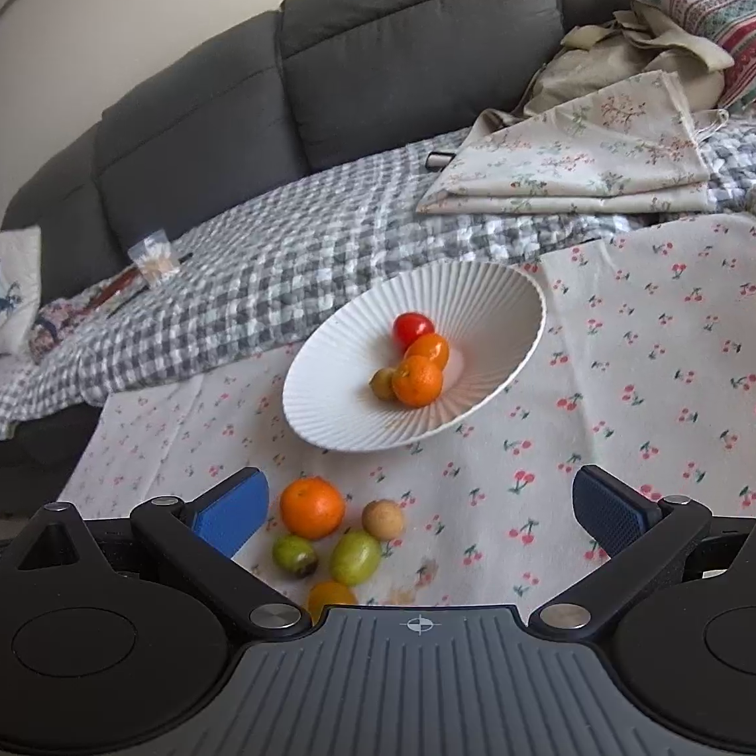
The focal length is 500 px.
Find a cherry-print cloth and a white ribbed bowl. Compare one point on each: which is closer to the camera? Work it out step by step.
Cherry-print cloth: pixel (719, 371), depth ~ 28.4 cm
White ribbed bowl: pixel (348, 419), depth ~ 37.1 cm
Depths: 28.4 < 37.1
Closer: cherry-print cloth
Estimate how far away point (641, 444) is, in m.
0.28
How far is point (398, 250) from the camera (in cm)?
51.2
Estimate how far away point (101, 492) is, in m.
0.46
